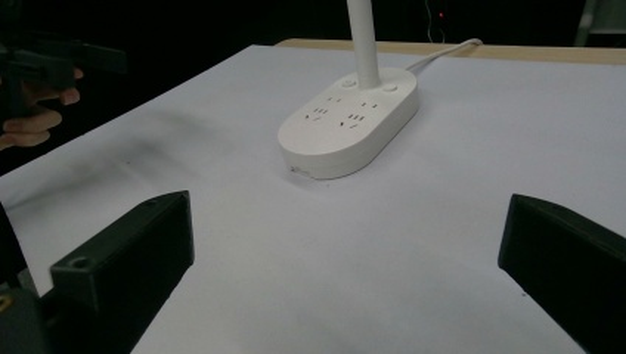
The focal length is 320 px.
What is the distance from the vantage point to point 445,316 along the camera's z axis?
17.9cm

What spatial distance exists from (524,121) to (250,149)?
10.88 inches

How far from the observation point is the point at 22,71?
0.879 feet

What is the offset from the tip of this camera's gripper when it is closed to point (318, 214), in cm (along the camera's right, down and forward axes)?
(-0.4, 2.5, 15.2)

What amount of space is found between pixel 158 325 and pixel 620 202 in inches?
12.47

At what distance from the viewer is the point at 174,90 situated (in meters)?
0.606

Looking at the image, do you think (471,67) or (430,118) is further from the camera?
(471,67)

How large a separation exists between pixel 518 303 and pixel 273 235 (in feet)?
0.552

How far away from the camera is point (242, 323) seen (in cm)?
20.6

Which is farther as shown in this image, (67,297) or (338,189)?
(338,189)

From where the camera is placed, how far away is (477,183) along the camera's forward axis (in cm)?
24.8

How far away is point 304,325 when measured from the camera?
0.195 meters

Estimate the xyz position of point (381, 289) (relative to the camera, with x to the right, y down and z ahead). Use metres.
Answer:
(0.043, 0.071, 0.201)

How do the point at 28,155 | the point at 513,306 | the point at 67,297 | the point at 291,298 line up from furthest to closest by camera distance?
the point at 28,155 > the point at 291,298 > the point at 513,306 > the point at 67,297

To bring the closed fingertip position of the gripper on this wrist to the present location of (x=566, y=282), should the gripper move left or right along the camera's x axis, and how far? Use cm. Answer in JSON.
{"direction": "right", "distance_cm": 5.1}

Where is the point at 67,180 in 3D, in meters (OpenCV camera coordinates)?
(-0.333, 0.006, 0.432)

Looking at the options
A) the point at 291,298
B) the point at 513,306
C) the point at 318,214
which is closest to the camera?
the point at 513,306

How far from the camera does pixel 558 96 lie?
30.5 centimetres

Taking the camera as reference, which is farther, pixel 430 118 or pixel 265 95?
pixel 265 95

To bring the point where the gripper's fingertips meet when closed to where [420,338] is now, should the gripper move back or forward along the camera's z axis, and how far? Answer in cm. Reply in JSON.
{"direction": "forward", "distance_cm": 6.1}

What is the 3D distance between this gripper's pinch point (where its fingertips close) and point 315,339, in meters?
0.116

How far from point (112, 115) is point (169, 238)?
0.683 meters

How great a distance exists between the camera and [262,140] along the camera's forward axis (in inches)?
14.84

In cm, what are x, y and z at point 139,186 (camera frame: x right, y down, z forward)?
(-20.0, 1.2, 37.0)

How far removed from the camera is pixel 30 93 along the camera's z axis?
1.060 ft

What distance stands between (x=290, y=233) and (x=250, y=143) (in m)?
0.160

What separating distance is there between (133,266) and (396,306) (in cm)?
16.4
